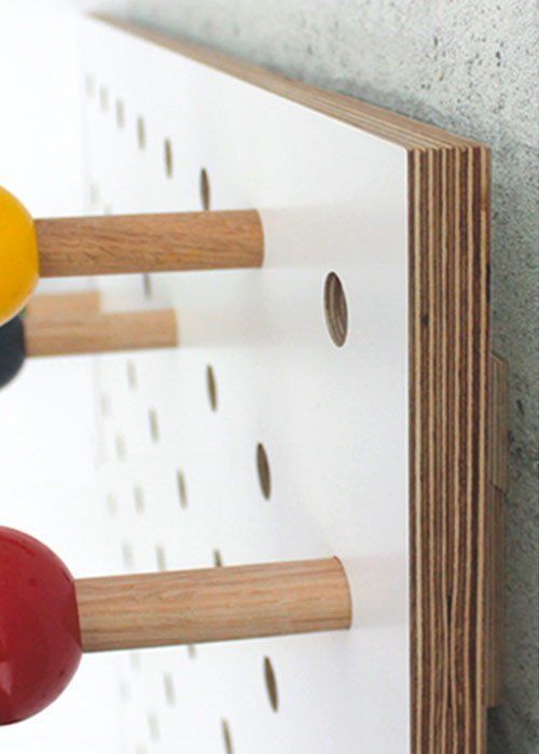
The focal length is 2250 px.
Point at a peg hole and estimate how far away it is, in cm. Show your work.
Position in the image: (335, 309)
Endpoints: (331, 273), (340, 347)
Span in pixels = sqrt((340 - 331)**2 + (347 - 273)**2) = 75 px
Real span ~ 2.0 cm
Distance = focal length * real span / span in pixels = 2250 * 2.0 / 75 = 60.0 cm
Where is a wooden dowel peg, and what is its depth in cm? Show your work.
Position in the image: (213, 605)
Endpoints: (80, 616), (349, 595)
Span in pixels = sqrt((349 - 80)**2 + (616 - 595)**2) = 270 px
Real span ~ 6.8 cm
Distance = focal length * real span / span in pixels = 2250 * 6.8 / 270 = 56.7 cm
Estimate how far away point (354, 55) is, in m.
0.694
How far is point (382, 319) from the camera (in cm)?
53.4
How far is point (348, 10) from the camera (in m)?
0.692
